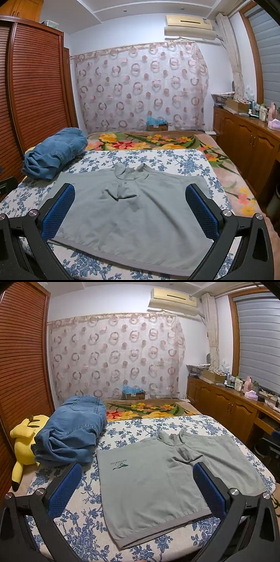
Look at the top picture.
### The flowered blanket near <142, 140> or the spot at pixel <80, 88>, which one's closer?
the flowered blanket near <142, 140>

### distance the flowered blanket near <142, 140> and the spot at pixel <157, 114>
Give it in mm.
about 965 millimeters

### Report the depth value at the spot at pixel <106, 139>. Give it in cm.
about 137.5 centimeters

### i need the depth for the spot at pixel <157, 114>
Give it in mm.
about 2189 millimeters

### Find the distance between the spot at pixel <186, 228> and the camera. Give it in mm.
about 192 millimeters

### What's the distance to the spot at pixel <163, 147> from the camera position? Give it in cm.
about 116.2 centimeters

